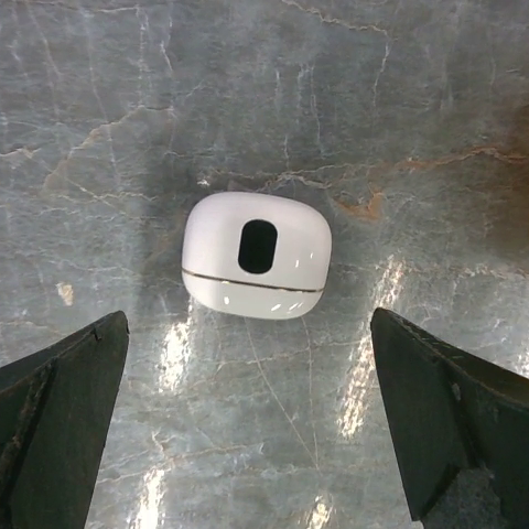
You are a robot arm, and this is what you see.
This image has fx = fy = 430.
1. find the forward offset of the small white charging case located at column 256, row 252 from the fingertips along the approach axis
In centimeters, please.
1.7 cm.
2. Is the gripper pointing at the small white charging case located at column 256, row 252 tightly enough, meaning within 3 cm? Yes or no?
Yes.
